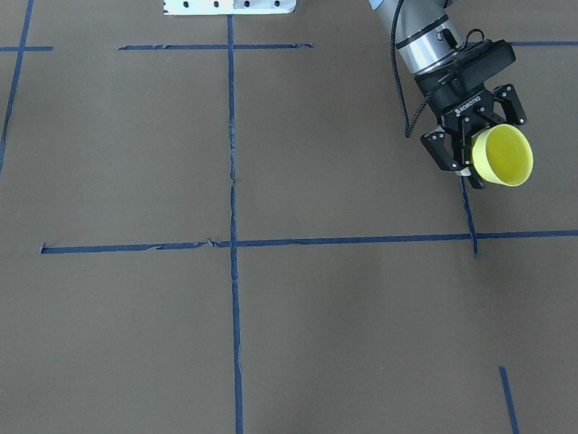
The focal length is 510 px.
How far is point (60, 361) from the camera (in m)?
0.751
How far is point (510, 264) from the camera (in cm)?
84.3
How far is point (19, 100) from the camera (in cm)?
92.4
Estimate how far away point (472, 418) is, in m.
0.738
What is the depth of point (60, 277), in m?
0.800
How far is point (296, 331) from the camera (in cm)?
78.3
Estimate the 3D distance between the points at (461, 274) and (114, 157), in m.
0.615
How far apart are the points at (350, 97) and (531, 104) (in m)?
0.347
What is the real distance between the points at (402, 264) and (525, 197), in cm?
25.6
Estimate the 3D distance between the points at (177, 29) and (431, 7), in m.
0.536
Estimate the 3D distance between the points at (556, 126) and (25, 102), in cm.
98.1
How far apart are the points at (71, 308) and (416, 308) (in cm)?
53.6
